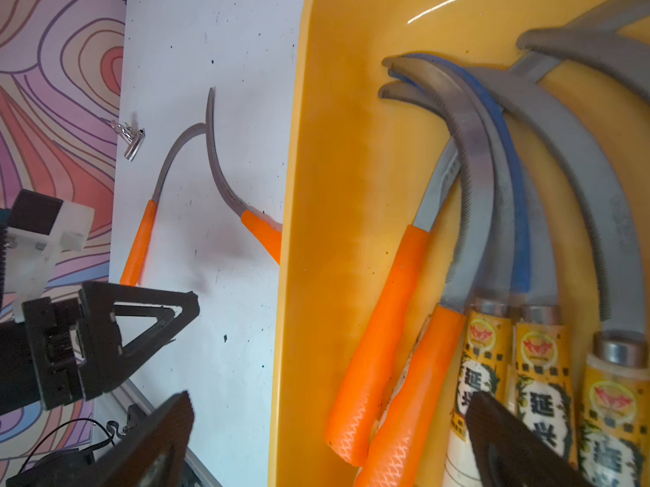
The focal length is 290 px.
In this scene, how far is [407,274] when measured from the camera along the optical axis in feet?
0.593

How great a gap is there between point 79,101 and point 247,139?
464 mm

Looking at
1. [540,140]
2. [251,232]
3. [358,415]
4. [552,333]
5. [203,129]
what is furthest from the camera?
[203,129]

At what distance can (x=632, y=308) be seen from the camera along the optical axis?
0.122 metres

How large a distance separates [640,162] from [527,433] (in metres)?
0.136

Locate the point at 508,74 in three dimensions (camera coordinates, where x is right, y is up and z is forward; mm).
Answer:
(101, 87, 157)

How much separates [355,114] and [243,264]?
191 mm

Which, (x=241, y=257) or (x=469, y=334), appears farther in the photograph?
(x=241, y=257)

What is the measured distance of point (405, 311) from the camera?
18.3 cm

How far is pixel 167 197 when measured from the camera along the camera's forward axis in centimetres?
43.3

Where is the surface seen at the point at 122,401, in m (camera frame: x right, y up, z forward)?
(-0.351, -0.257, 0.512)

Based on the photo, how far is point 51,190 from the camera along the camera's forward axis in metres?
0.539

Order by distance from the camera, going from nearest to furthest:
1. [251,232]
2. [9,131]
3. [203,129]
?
[251,232] → [203,129] → [9,131]

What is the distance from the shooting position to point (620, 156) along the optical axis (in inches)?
5.25

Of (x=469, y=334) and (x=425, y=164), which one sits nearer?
(x=469, y=334)

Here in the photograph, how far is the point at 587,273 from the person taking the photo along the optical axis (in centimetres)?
13.9

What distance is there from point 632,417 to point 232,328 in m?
0.313

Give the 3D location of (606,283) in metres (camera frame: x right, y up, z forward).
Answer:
(0.128, -0.017, 0.128)

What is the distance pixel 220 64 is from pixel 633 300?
0.414 m

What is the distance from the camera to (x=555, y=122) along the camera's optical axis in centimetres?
14.2

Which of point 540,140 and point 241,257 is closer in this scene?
point 540,140

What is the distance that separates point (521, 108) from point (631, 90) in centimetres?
4.2

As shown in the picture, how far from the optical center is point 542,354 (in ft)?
0.422
